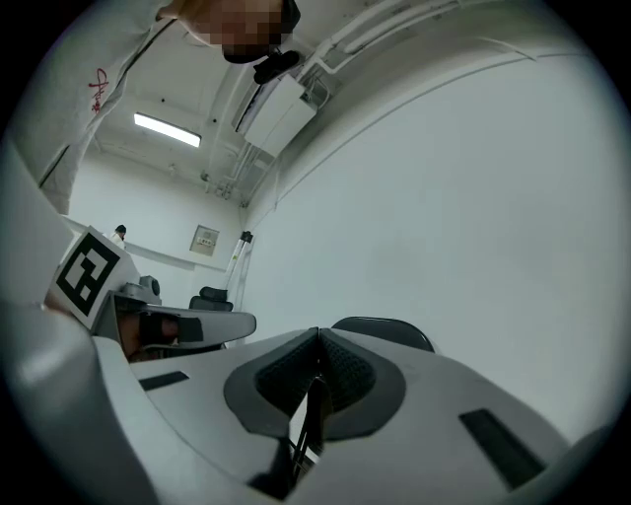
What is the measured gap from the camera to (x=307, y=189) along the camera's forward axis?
3.989ft

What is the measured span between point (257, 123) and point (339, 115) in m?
0.93

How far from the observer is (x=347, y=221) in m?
0.75

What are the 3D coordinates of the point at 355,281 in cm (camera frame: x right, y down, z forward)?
(16.0, 12.4, 61.7)

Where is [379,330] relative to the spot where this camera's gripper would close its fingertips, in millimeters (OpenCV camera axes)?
(215, 213, 345)

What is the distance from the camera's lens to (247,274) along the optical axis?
6.084ft

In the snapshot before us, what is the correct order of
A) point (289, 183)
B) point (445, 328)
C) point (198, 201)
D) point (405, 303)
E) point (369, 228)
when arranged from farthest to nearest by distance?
point (198, 201)
point (289, 183)
point (369, 228)
point (405, 303)
point (445, 328)

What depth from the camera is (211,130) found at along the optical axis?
1.75 m

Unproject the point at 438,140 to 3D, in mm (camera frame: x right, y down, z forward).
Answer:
(521, -484, 447)

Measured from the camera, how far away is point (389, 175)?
61.4 centimetres

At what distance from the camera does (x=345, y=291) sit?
639 mm

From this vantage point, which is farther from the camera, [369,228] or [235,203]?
[235,203]

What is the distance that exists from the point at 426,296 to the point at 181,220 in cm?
363.7

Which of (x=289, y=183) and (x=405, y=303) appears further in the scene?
(x=289, y=183)

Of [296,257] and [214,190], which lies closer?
[296,257]

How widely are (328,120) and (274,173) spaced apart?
3.895 ft

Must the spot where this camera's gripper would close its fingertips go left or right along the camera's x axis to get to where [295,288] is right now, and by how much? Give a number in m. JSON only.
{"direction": "left", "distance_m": 0.138}

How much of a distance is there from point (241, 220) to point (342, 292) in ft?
10.49

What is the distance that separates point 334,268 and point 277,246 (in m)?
0.78

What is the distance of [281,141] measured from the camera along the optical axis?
157.4cm

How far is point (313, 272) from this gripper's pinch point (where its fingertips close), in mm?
745

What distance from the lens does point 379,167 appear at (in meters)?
0.68

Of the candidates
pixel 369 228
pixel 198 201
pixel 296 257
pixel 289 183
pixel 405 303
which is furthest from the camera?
pixel 198 201

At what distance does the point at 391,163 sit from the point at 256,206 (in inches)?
95.40

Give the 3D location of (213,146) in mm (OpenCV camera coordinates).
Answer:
(-1543, -1571, 1666)

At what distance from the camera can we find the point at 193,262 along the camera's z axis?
235.9 centimetres

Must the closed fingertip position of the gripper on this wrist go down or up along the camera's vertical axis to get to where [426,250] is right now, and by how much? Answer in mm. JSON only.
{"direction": "up", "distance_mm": 61}
